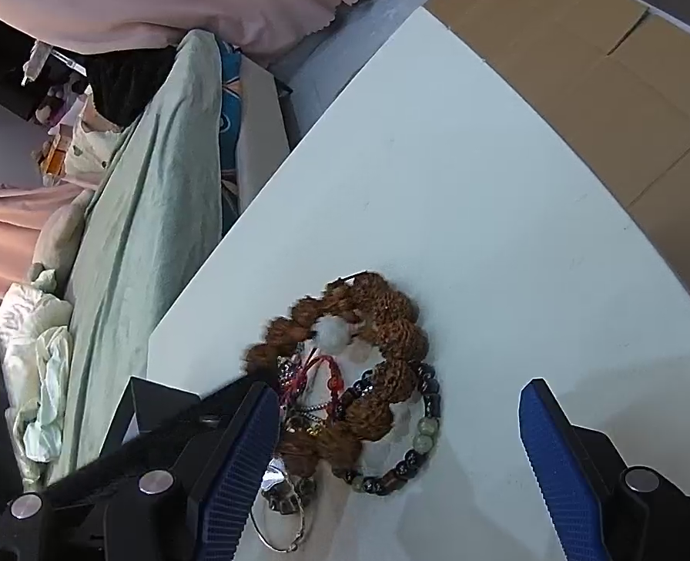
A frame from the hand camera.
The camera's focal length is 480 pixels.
I'd like the distance from the camera to the point at (84, 46). Answer in inches. Leave out the unit. 50.2
I want to know how far the point at (3, 277) is from the camera. Answer in inches. Leave out the unit. 79.5
How big is the depth gap between the point at (303, 463) and the point at (542, 178) (inches)? Leave out the unit. 1.9
So which is further, the point at (442, 261) or the point at (469, 376)? point at (442, 261)
Tell me the distance between the camera and the point at (62, 517). Answer in inches. Leave out the unit. 3.0
how far between the point at (84, 46) and the point at (442, 261)
Answer in inches. Leave out the unit. 63.4
